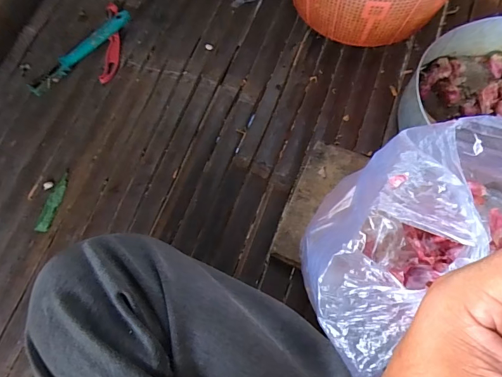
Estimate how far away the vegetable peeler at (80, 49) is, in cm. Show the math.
Edge pixels: (123, 9), (38, 95)
Physical size ≈ 16.9 cm
Size in pixels = √((123 − 38)² + (95 − 9)²) = 121 px
Focal length ≈ 360 px
Distance = focal length × physical size ÷ size in pixels = 360 × 16.9 ÷ 121 = 50.3 cm
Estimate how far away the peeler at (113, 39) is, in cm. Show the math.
Edge pixels: (116, 4), (107, 83)
Physical size ≈ 11.4 cm
Size in pixels = √((116 − 107)² + (83 − 4)²) = 80 px
Distance = focal length × physical size ÷ size in pixels = 360 × 11.4 ÷ 80 = 51.3 cm
